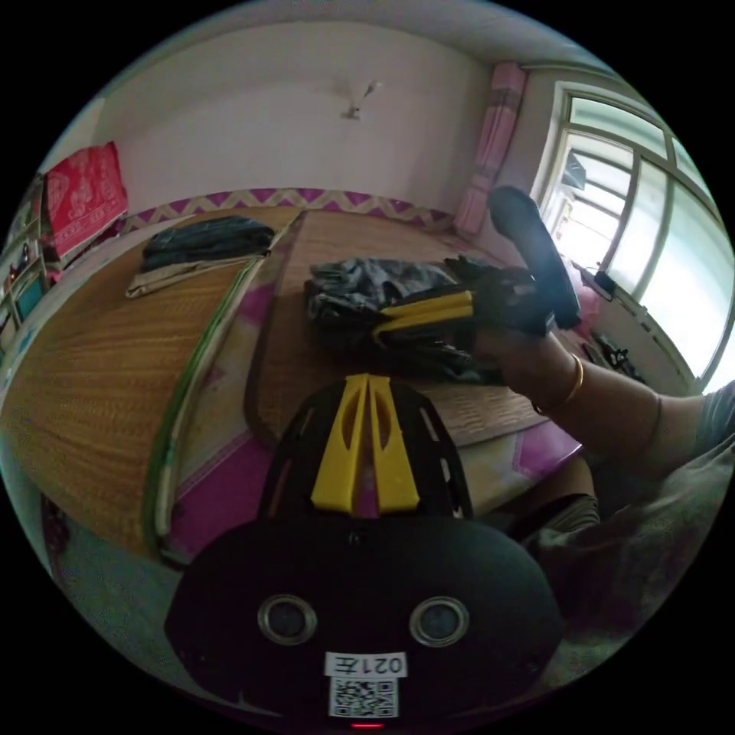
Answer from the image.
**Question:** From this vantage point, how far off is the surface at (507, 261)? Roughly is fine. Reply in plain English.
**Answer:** It's roughly 155cm from the lens.

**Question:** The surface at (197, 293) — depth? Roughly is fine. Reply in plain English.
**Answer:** I'd estimate 39cm.

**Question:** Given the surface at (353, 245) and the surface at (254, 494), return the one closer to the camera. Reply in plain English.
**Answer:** The surface at (254, 494), by the look of it.

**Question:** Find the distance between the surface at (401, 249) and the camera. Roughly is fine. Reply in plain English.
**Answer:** It's roughly 95cm from the lens.

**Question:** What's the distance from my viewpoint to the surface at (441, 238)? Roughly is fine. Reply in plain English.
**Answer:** 156cm from the camera.

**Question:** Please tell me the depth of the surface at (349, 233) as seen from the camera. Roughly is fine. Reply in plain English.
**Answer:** 104cm.

